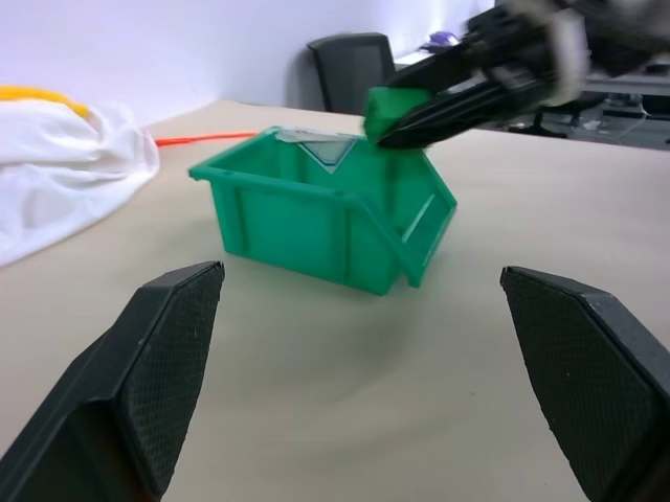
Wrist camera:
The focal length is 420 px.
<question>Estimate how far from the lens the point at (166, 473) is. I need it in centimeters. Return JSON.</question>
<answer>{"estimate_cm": 7}</answer>
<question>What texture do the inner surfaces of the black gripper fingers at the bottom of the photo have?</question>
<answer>They have a fine, grid-like texture of small bumps.</answer>
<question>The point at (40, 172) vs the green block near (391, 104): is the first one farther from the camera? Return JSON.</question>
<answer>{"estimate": true}</answer>
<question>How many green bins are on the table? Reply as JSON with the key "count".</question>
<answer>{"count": 1}</answer>
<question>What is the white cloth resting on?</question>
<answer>The white cloth is resting on the beige tabletop.</answer>
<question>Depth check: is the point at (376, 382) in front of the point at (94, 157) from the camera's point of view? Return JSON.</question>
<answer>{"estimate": true}</answer>
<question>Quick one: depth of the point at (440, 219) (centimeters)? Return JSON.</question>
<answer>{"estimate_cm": 33}</answer>
